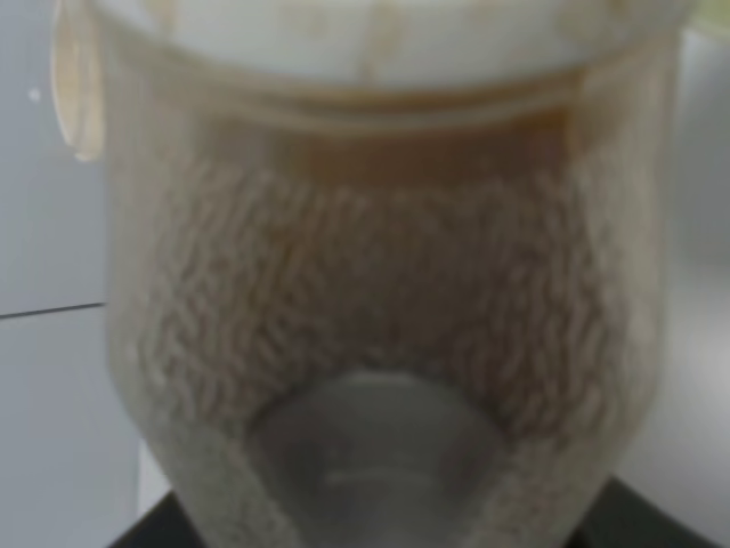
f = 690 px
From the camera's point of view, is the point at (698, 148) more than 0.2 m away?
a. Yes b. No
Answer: b
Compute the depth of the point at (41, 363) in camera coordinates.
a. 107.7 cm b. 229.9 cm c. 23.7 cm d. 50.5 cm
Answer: d
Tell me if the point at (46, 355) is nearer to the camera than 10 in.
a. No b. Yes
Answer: a
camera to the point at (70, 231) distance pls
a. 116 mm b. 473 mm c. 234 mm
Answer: b
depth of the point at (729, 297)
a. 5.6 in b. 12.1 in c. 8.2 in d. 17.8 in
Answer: a
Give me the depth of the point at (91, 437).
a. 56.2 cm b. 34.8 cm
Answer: a
